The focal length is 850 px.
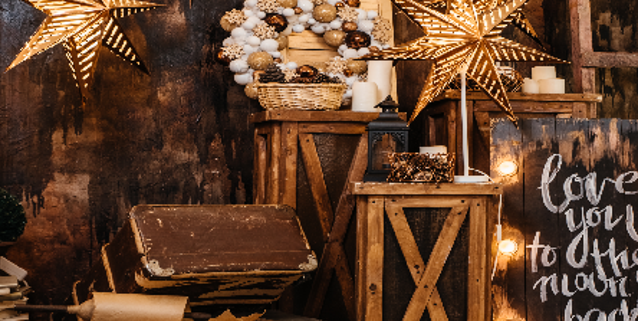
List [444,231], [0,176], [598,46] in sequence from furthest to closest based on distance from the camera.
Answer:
[598,46] → [0,176] → [444,231]

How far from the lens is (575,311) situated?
3457 millimetres

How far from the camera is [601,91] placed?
198 inches

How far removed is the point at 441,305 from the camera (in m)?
3.33

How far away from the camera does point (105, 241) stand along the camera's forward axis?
4261 millimetres

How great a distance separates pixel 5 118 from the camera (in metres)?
4.11

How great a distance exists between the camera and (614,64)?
4446mm

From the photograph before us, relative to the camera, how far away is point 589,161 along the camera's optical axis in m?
3.53

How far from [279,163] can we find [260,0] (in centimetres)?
87

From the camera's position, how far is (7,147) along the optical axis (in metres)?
4.10

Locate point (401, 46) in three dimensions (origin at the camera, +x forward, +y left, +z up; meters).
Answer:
(3.61, -0.35, 0.48)

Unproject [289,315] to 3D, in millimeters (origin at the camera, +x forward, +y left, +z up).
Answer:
(3588, 123, -654)

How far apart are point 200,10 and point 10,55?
3.05 feet

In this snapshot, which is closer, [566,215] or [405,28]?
[566,215]

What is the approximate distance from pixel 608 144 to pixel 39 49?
2.49 m

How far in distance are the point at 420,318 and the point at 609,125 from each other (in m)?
1.16

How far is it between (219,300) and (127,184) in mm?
1136

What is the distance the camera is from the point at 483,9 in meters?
3.83

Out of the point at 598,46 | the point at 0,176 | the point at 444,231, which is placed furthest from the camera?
the point at 598,46

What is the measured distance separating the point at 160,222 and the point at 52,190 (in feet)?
3.63

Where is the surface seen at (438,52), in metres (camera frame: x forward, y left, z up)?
(3.63, -0.51, 0.46)

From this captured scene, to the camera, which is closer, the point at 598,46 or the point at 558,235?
the point at 558,235

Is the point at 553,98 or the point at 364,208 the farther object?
the point at 553,98
